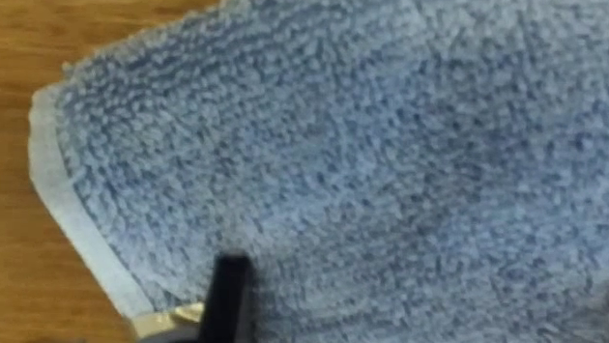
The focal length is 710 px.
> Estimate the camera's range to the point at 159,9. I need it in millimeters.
The point at 159,9 sits about 162 millimeters away.
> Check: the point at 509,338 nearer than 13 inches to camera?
Yes
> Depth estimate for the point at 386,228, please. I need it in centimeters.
16 centimeters or so.
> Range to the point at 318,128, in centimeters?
That's 15 centimeters.
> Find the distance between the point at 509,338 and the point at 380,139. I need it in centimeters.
Straight line: 6 centimeters.
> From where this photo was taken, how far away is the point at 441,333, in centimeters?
That's 16 centimeters.
